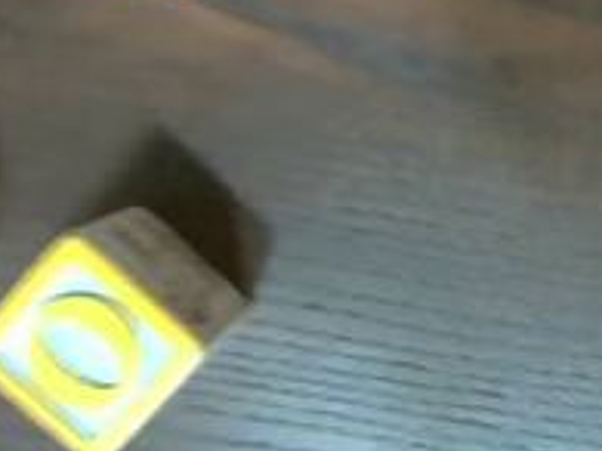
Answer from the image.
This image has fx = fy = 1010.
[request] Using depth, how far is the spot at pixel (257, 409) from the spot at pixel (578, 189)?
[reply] Approximately 78 mm
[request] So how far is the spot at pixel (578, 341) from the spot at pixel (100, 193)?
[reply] Approximately 97 mm
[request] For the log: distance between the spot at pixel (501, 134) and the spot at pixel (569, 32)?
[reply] Approximately 23 mm
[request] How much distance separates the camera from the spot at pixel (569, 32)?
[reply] Approximately 182 mm
